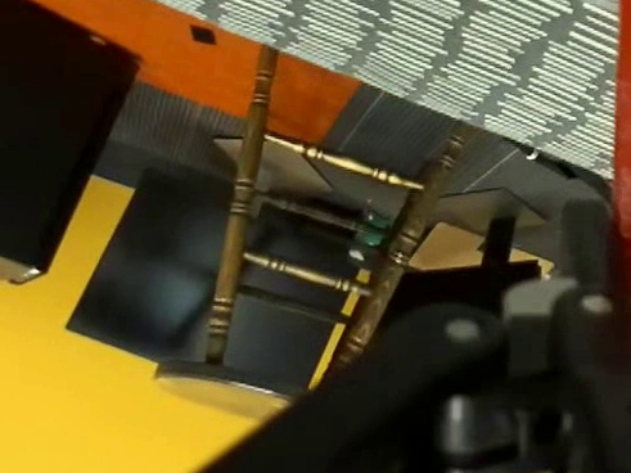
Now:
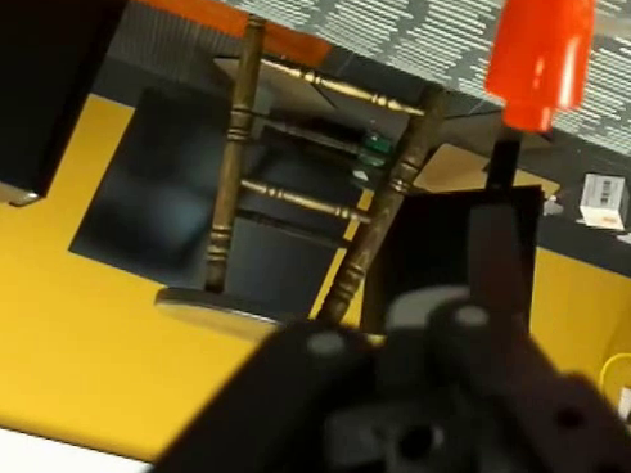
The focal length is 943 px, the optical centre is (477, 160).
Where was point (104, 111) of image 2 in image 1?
[105, 192]
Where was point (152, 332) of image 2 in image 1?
[146, 412]
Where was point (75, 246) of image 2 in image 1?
[71, 324]
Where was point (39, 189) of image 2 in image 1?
[40, 265]
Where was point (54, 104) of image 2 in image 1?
[59, 180]
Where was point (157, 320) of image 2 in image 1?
[154, 398]
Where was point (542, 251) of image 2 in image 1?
hidden
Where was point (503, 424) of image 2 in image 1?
on the gripper
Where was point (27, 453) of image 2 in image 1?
out of view
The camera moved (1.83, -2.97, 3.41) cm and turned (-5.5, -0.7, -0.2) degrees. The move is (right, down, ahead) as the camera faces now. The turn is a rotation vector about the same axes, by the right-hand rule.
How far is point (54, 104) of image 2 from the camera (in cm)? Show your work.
Same point in image 1: (59, 180)
Lens distortion: small
Without the rotation = (59, 180) rotated by (5.5, 0.7, 0.2) degrees = (72, 88)
Disparity in x = 72 − 54 = 18 px
Pixels from centre = 72 − 477 = -405 px
Depth = (focal length × move right − pixels from centre × move ahead) / disparity = (943 × 1.83 − (-405) × 3.41) / 18 = (1725.69 − (-1381.05)) / 18 = 3106.74 / 18 = 172.6 cm
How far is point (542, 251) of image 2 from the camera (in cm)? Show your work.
Same point in image 1: hidden, so can't triangulate
Depth by eye ≈ 260.2 cm
